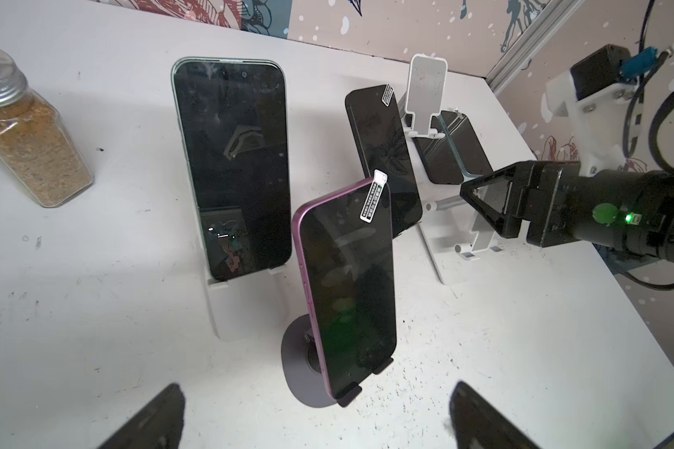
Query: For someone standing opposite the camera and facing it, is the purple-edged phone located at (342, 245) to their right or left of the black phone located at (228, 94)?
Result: left
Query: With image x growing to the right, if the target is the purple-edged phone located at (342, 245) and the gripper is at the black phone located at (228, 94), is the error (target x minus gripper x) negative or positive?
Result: positive
